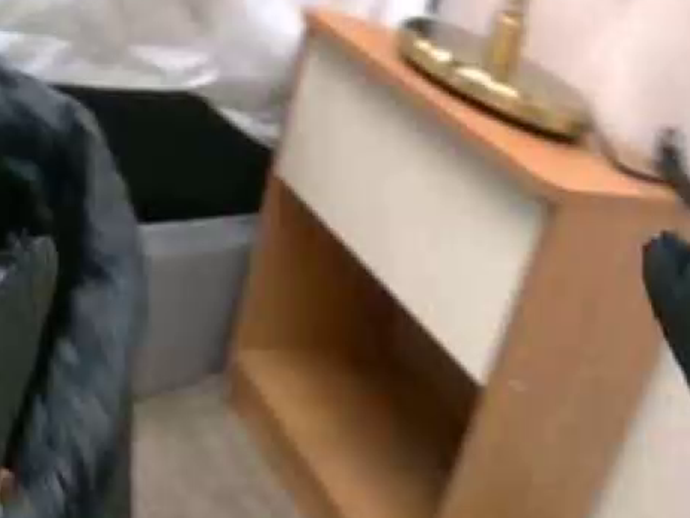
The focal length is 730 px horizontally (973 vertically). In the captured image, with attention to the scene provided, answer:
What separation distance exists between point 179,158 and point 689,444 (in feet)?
2.215

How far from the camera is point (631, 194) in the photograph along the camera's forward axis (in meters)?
0.738

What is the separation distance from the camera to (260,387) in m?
0.975

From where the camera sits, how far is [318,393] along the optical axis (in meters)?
1.008

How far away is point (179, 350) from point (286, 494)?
8.12 inches

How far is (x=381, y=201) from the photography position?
80.1cm

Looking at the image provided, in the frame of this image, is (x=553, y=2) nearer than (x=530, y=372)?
No

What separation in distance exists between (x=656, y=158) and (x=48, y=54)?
0.713 metres

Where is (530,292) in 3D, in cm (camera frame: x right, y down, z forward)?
(16.9, 2.3, 68.3)

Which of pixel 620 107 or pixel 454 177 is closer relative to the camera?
pixel 454 177

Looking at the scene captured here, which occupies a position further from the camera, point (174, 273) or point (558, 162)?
point (174, 273)

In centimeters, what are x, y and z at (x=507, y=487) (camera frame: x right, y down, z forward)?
(17.3, 18.5, 79.3)

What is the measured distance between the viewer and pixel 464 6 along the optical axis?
3.772 feet

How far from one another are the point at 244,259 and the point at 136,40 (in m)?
0.302

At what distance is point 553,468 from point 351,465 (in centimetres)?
24.2

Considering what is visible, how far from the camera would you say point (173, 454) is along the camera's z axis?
2.974 feet

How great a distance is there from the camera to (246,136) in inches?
38.37

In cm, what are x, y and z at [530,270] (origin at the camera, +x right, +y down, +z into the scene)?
(16.6, 0.8, 67.1)

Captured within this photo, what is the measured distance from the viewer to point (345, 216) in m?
0.844

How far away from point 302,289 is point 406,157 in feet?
1.012

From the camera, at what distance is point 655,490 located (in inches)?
36.37
